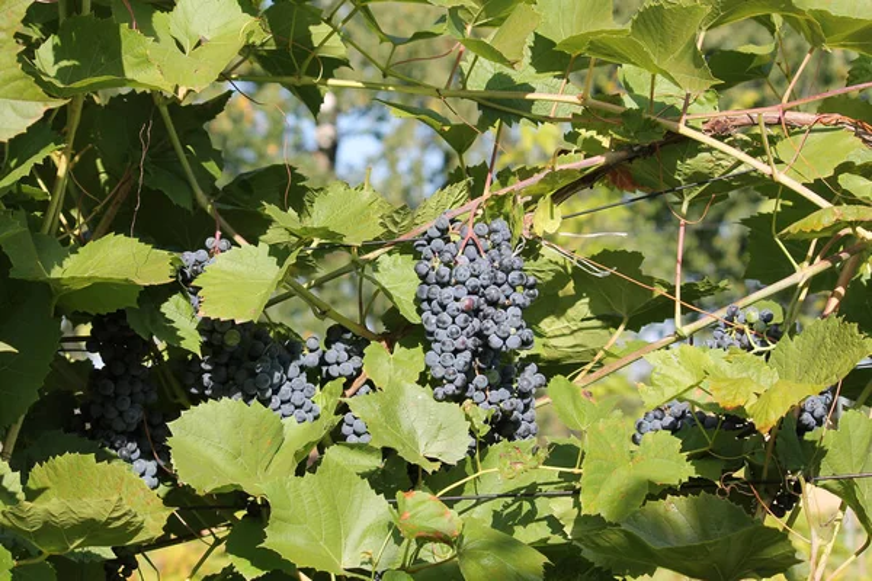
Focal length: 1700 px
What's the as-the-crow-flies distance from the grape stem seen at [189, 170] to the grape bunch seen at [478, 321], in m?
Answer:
0.29 m
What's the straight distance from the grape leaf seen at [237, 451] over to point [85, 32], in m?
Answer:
0.36 m
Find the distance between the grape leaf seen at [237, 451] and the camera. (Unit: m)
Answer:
1.38 m
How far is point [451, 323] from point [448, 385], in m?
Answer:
0.05 m
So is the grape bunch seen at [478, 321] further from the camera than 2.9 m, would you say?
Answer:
no
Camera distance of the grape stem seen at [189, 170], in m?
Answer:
1.49 m
